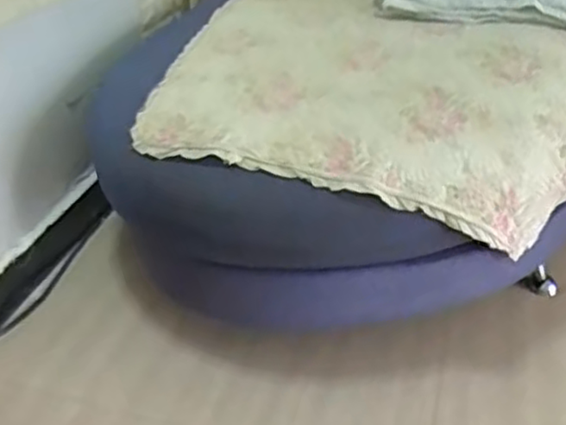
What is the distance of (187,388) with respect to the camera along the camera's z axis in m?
1.114

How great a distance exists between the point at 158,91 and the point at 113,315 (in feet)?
1.318

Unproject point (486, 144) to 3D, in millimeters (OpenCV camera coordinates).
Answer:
(310, -104, 1054)

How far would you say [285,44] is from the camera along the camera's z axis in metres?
1.304

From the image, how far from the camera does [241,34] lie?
4.504 feet

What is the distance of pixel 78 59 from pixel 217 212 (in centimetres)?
47.8

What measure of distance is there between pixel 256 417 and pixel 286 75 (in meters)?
0.574

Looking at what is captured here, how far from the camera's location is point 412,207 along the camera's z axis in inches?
39.06

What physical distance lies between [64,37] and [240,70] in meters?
0.313

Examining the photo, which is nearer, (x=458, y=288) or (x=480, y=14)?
(x=458, y=288)

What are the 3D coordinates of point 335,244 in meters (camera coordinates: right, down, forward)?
(0.077, 0.047, 1.018)

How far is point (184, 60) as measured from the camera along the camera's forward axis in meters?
1.213

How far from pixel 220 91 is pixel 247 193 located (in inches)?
8.89

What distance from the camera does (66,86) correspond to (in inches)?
49.80

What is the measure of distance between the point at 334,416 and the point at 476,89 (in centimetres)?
57.7

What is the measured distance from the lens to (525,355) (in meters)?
1.207

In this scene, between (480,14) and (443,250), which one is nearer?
(443,250)

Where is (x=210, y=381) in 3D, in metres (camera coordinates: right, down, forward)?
(-0.117, 0.272, 1.124)

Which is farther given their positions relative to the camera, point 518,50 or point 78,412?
point 518,50

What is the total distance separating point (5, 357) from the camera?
114.8 centimetres

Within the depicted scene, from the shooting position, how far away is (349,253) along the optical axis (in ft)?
3.369

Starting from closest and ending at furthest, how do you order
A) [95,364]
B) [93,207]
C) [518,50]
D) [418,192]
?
1. [418,192]
2. [95,364]
3. [518,50]
4. [93,207]

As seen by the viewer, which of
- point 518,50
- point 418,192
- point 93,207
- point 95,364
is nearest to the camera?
point 418,192
